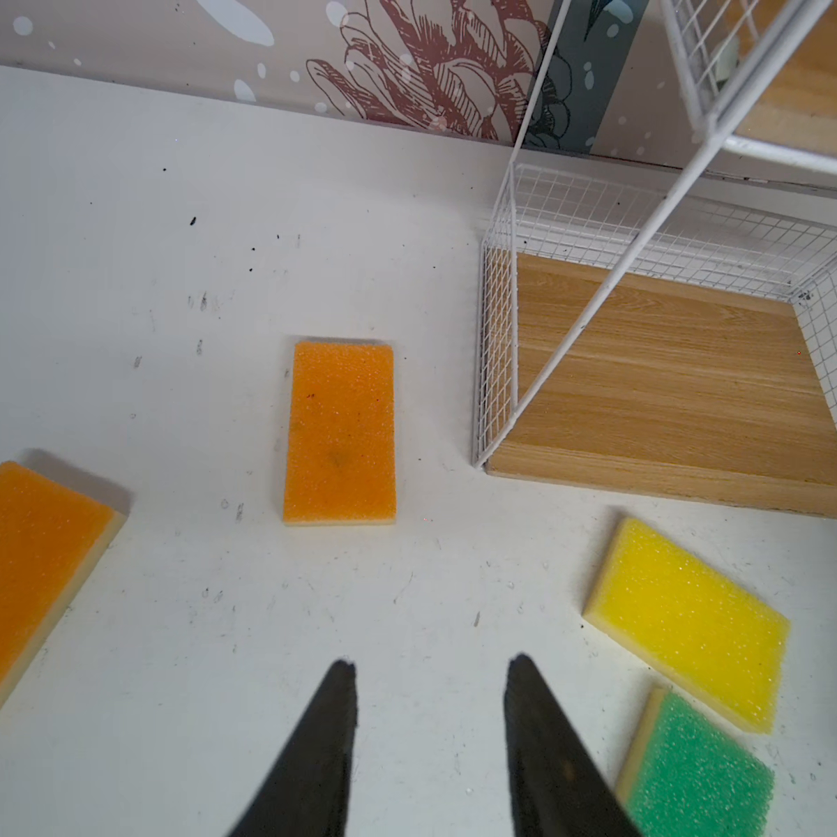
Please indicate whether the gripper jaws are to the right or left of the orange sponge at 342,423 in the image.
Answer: right
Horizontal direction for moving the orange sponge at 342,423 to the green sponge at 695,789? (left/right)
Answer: right
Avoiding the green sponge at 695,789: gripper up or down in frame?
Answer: up
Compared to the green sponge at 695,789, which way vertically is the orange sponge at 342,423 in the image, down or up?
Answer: up
